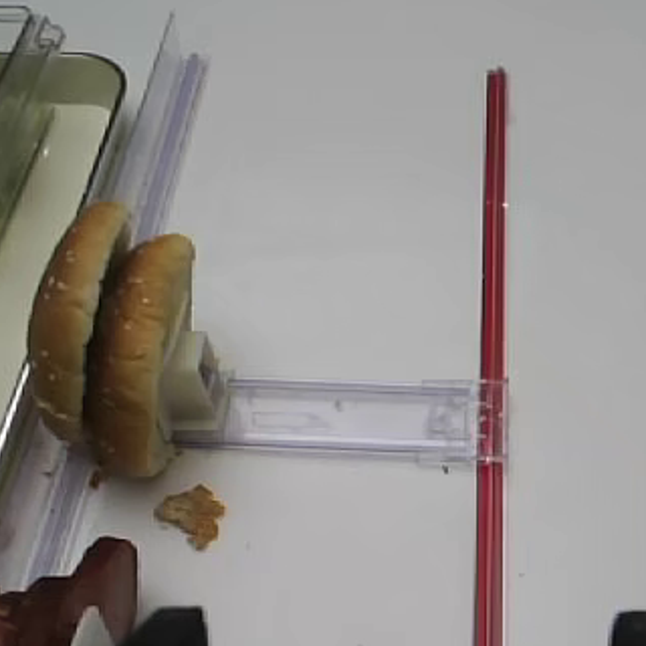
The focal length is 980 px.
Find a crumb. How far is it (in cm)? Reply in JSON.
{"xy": [192, 509], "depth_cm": 37.8}
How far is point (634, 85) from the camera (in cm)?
52.2
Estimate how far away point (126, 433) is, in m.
0.345
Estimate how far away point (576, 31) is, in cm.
55.1
